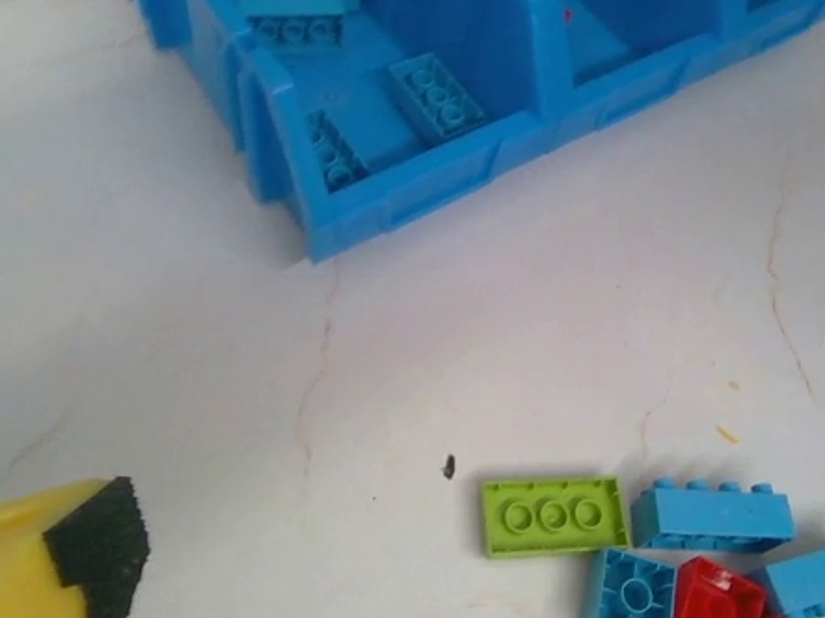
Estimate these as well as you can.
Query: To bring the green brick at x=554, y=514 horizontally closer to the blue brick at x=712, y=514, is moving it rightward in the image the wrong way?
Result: No
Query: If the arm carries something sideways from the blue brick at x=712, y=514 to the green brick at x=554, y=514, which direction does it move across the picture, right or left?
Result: Left
